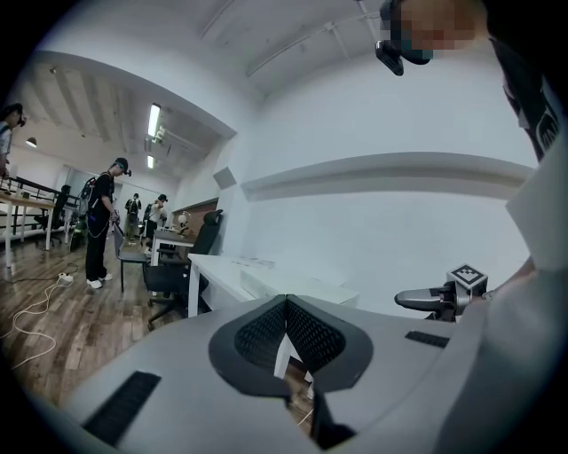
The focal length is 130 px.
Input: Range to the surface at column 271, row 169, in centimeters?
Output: That's 109.6 centimeters.
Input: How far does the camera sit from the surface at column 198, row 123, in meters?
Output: Somewhere near 2.100 meters.
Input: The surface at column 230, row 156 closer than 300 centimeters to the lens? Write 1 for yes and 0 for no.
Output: 1
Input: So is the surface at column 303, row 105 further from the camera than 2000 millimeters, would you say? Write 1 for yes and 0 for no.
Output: 0
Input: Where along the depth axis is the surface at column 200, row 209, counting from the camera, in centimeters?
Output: It's roughly 250.3 centimeters from the lens.
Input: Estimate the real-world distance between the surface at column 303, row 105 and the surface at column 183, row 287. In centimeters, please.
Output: About 199.5 centimeters, straight-line.
